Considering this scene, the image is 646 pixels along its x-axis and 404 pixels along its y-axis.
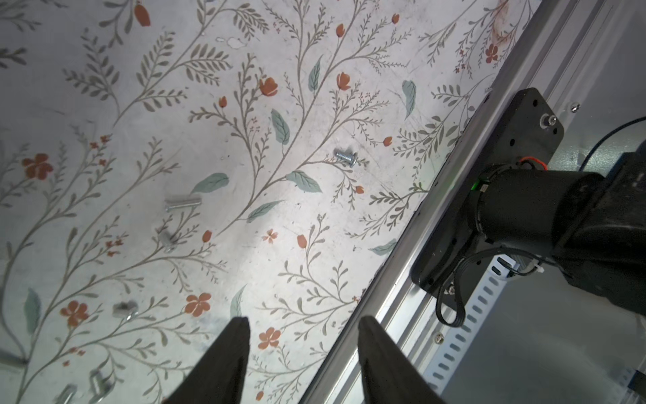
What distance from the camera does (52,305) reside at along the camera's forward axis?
0.137 metres

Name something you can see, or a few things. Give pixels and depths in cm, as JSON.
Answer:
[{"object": "leafy desktop", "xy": [279, 245], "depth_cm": 16.8}]

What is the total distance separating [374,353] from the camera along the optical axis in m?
0.075

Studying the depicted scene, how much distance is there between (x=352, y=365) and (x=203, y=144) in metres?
0.212

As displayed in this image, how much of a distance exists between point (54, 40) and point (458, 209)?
297mm

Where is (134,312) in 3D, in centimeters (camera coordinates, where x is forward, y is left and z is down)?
(14.8, 11.5, 6.8)

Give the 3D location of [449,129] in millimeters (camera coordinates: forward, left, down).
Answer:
(192, -118, -57)

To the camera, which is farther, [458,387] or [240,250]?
[458,387]

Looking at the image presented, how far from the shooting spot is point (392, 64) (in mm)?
169

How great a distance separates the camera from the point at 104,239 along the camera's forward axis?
139 millimetres

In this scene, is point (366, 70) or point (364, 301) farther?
point (364, 301)

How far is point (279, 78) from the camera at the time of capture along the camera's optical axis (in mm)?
151

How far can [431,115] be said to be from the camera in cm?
18.5

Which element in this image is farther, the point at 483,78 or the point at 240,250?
the point at 483,78

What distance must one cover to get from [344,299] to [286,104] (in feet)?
0.496

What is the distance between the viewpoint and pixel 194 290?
157 millimetres

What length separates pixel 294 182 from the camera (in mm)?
164

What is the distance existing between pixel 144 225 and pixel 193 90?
8.4 cm
